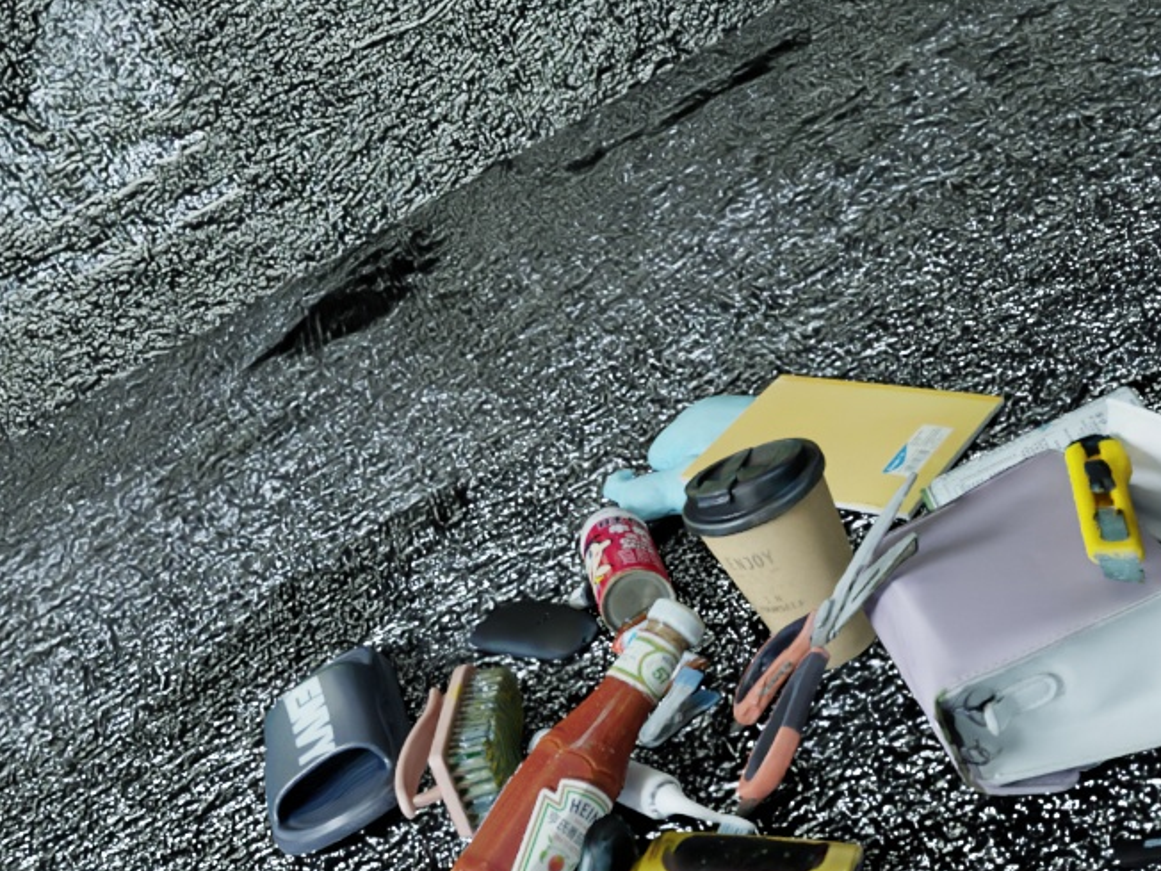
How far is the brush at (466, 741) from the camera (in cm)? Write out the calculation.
Opposite edges: (494, 664), (411, 817)
True span across the line of sight ≈ 11.4 cm
Span in pixels = √((494 - 411)² + (817 - 664)²) = 174 px
Focal length ≈ 1630 px
Distance = focal length · true span / span in pixels = 1630 · 11.4 / 174 = 106.8 cm
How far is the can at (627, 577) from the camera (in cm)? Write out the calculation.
Opposite edges: (602, 508), (640, 619)
True span across the line of sight ≈ 8.5 cm
Span in pixels = √((640 - 602)² + (619 - 508)²) = 117 px
Distance = focal length · true span / span in pixels = 1630 · 8.5 / 117 = 118.4 cm
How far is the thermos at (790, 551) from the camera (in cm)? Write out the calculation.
Opposite edges: (764, 441), (836, 667)
True span across the line of sight ≈ 14.4 cm
Span in pixels = √((836 - 764)² + (667 - 441)²) = 237 px
Distance = focal length · true span / span in pixels = 1630 · 14.4 / 237 = 99.0 cm
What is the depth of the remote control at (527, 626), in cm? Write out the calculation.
Opposite edges: (478, 623), (594, 637)
True span across the line of sight ≈ 8.7 cm
Span in pixels = √((594 - 478)² + (637 - 623)²) = 117 px
Distance = focal length · true span / span in pixels = 1630 · 8.7 / 117 = 121.2 cm
